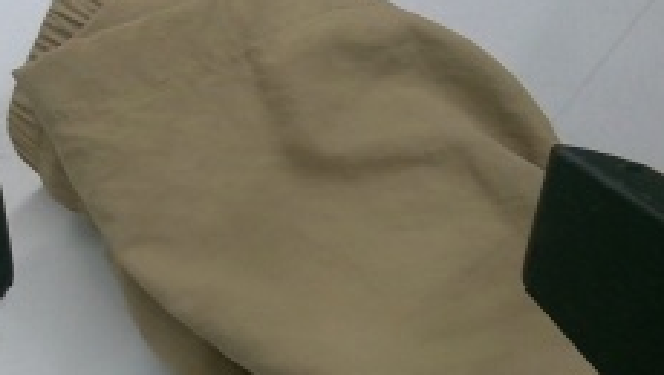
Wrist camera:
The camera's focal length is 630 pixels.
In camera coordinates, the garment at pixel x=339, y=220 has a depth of 0.184 meters.
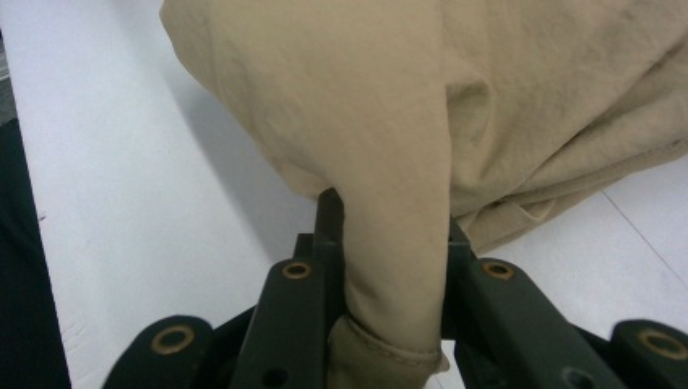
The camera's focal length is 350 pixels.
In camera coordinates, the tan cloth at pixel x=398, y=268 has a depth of 0.069 meters.
